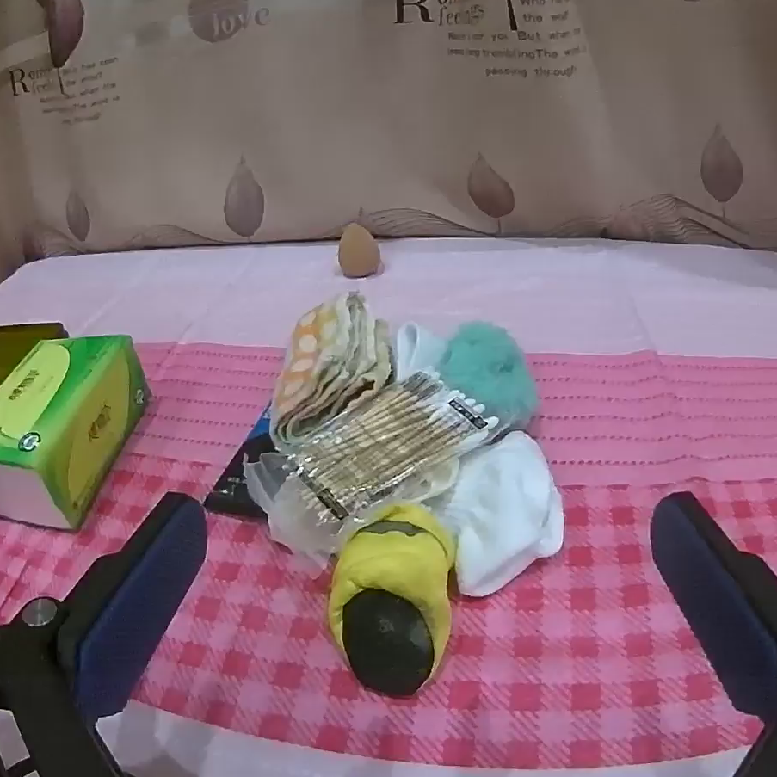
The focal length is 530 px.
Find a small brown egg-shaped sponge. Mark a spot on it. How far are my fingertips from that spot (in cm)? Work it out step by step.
Where the fingertips would meet: at (437, 488), depth ≈ 12.9 cm
Small brown egg-shaped sponge: at (358, 251), depth ≈ 51.4 cm
Forward = object depth − fingertip depth = 51.4 − 12.9 = 38.5 cm
Right of the fingertips ≈ -7.4 cm
Down from the fingertips ≈ -12.5 cm
Straight-line distance = √(forward² + right² + down²) = √(38.5² + (-7.4)² + (-12.5)²) = 41.1 cm
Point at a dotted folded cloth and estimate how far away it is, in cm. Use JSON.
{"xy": [321, 370], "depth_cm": 29.7}
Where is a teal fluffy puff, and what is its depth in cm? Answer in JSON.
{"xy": [488, 370], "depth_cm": 31.5}
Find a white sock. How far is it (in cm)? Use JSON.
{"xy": [509, 517], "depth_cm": 23.2}
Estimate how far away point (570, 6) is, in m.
0.422
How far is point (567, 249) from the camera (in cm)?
54.8
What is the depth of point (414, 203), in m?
0.565
